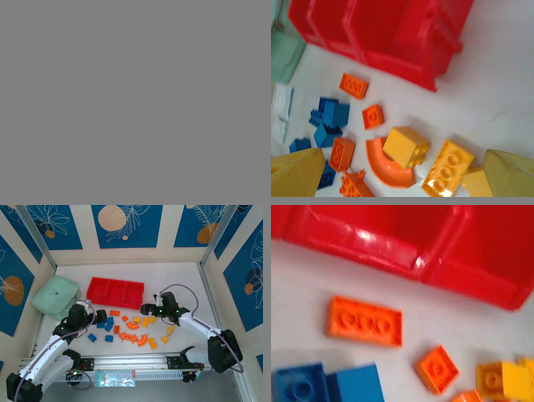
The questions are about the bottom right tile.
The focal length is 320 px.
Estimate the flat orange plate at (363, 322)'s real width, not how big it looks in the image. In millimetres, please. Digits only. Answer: 33
